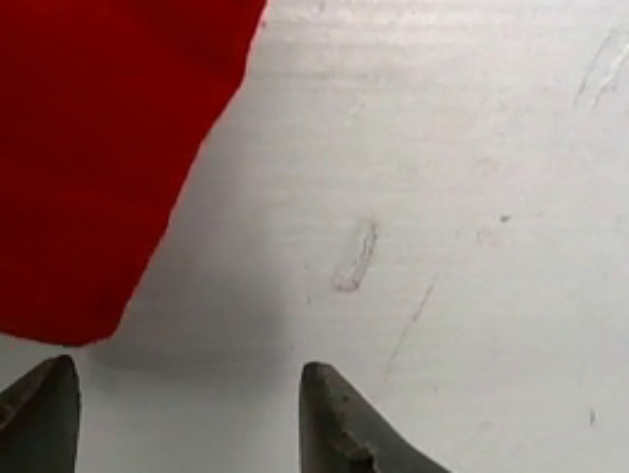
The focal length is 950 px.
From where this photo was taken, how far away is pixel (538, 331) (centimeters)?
17.5 cm
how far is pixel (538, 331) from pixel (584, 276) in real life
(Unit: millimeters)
13 mm
